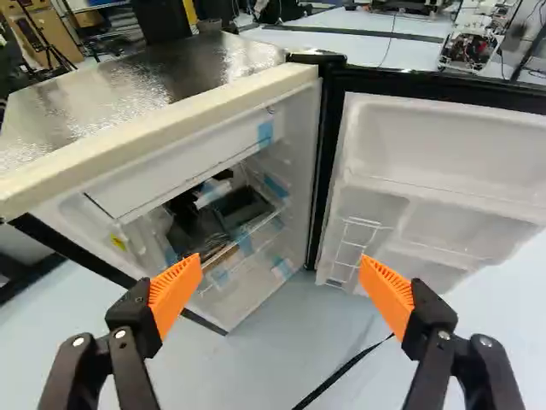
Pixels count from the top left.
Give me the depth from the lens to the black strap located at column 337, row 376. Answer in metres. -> About 0.706 metres
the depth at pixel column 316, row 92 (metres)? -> About 0.363 metres
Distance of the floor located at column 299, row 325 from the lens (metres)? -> About 0.801 metres
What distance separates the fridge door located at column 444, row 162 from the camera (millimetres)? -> About 367 millimetres
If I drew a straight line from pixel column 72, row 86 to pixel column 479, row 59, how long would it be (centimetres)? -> About 335.5 centimetres
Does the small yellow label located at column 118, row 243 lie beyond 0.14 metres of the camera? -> Yes
